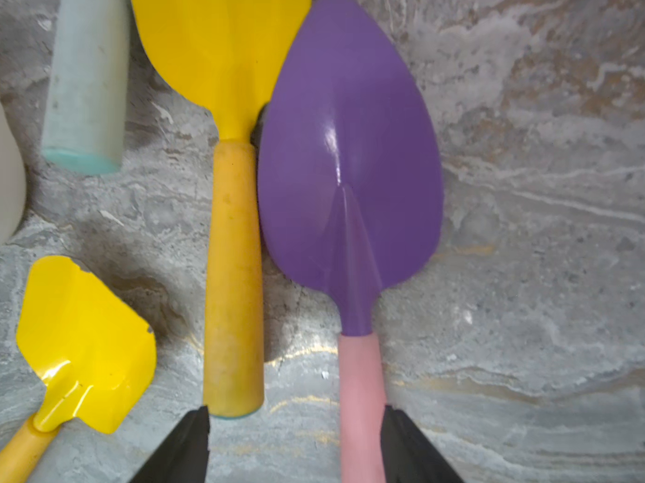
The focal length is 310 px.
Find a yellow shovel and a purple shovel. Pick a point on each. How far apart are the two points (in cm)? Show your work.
Yellow shovel: pixel (231, 263), depth ~ 12.4 cm
Purple shovel: pixel (347, 143), depth ~ 12.0 cm
Offset across the image ~ 6.3 cm
Depth offset = 12.4 - 12.0 = 0.4 cm
Distance = sqrt(offset across the image**2 + depth offset**2) = sqrt(6.3**2 + 0.4**2) = 6.3 cm
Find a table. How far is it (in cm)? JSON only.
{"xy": [570, 312], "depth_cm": 12.4}
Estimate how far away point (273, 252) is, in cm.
13.5
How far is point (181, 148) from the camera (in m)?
0.14
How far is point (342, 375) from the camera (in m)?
0.13
